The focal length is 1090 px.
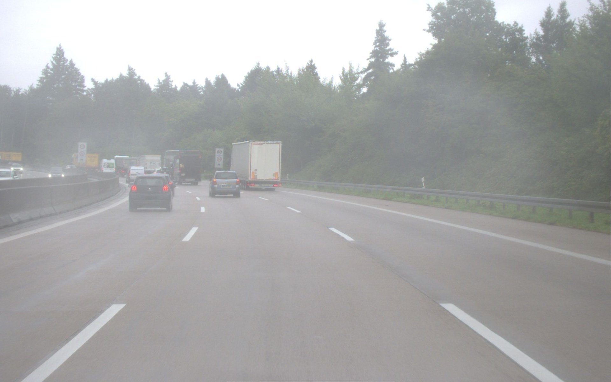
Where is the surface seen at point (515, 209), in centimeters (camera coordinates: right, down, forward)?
(786, 82, 4038)

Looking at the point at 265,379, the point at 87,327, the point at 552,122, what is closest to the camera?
the point at 265,379

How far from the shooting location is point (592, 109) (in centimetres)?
5326

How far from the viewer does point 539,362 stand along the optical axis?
29.0 ft

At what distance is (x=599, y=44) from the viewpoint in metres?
51.4

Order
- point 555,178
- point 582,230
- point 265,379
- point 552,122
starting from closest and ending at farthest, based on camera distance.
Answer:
point 265,379
point 582,230
point 555,178
point 552,122

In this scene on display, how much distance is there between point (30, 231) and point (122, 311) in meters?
15.8

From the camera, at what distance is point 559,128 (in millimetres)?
60380

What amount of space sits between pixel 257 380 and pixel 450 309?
4698mm

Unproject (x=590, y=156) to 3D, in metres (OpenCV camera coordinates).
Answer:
(11.84, -1.27, 44.95)

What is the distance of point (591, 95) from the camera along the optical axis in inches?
2142

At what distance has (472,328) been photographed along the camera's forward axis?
428 inches

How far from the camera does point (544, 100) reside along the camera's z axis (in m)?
63.6

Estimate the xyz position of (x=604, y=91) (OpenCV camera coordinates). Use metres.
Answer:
(14.16, -4.46, 51.25)

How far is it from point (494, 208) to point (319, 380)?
119 feet

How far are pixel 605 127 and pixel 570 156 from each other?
302 cm

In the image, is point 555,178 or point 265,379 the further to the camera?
point 555,178

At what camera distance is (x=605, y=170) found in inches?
1712

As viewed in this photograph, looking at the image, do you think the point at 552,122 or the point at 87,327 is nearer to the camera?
the point at 87,327

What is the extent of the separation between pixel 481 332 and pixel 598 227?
20.1 metres

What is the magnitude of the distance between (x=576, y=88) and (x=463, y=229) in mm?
25234

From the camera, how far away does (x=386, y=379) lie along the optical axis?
26.5 feet

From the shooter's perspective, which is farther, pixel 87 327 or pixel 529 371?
pixel 87 327
